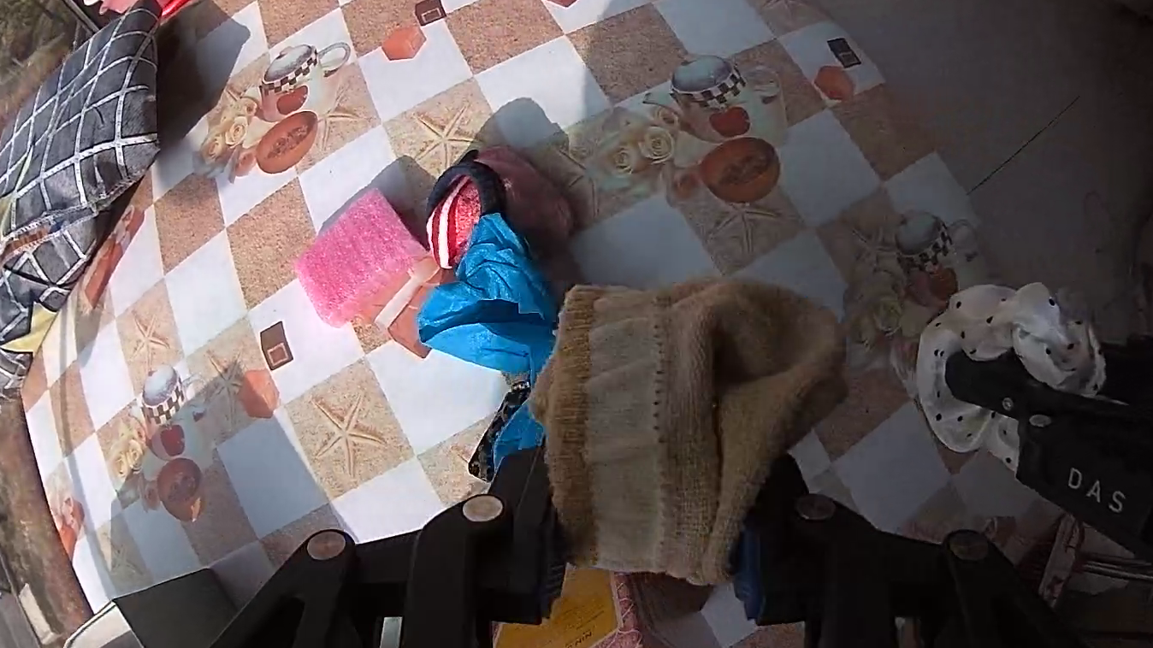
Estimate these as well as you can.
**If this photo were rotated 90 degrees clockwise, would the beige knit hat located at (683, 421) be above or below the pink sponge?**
below

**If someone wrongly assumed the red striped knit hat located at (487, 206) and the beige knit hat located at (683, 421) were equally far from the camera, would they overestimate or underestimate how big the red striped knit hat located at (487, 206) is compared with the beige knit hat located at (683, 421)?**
underestimate

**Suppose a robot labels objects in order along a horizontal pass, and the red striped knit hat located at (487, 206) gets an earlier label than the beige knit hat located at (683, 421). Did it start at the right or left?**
left

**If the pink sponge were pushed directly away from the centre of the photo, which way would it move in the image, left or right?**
left

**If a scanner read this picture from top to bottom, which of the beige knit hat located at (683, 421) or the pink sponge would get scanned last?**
the beige knit hat

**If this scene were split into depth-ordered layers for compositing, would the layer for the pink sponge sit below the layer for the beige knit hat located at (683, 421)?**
yes

